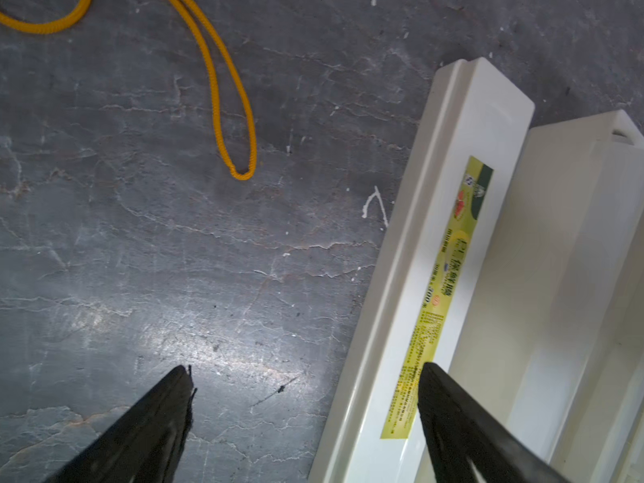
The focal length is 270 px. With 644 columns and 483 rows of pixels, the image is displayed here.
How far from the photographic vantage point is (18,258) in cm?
12.9

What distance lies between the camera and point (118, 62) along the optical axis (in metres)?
0.133

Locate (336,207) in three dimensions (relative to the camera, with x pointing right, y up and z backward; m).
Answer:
(0.010, 0.025, -0.202)

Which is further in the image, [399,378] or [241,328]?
[399,378]

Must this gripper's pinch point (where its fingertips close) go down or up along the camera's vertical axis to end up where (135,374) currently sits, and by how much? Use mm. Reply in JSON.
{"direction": "down", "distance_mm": 30}

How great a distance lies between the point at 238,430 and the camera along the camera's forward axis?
0.648 feet

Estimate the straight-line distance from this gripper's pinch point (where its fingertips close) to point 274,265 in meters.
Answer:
0.101

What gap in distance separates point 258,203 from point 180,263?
0.060 meters

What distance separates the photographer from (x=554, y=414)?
244mm

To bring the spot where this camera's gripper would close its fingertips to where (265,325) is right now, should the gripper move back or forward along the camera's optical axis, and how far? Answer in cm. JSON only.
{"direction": "forward", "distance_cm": 9.6}

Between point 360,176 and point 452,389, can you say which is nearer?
point 452,389

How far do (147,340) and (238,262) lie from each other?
0.070 meters

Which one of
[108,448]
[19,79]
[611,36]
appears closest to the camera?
[108,448]

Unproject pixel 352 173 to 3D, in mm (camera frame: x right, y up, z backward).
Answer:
(22, 48, -203)

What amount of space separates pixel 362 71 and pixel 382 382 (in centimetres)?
21.2

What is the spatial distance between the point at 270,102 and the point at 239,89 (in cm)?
2.0

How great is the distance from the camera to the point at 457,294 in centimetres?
22.4

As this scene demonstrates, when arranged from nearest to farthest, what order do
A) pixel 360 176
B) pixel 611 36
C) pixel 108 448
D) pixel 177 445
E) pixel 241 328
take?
1. pixel 108 448
2. pixel 177 445
3. pixel 241 328
4. pixel 360 176
5. pixel 611 36

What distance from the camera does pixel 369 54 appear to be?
0.633 feet

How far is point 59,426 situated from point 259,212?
163 mm

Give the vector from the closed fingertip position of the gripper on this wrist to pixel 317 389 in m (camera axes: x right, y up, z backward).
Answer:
(0.002, -0.064, -0.125)

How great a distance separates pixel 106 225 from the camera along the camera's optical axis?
0.142 metres

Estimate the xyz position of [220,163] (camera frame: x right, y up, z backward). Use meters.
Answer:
(-0.064, 0.046, -0.162)

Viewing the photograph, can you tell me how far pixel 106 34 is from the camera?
0.129 m

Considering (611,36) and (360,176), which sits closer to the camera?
(360,176)

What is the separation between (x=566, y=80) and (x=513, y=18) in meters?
0.098

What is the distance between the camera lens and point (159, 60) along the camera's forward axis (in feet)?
0.460
